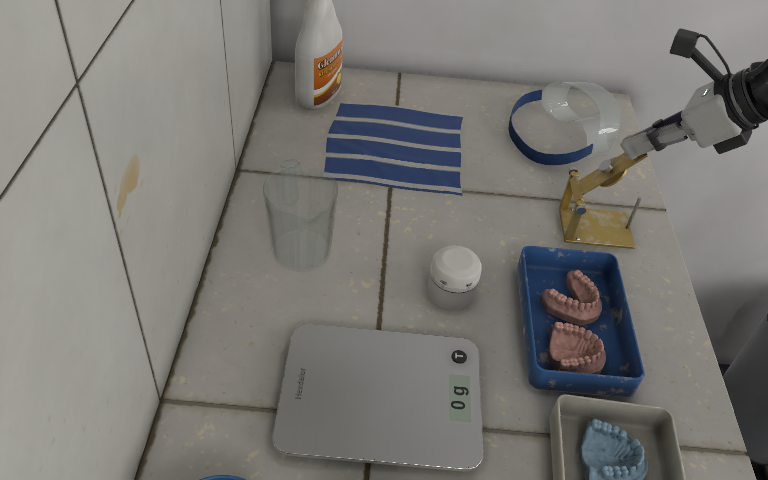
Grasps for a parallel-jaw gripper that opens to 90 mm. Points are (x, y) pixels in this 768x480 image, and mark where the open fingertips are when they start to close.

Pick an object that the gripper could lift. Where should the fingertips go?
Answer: [[422, 271], [486, 285]]

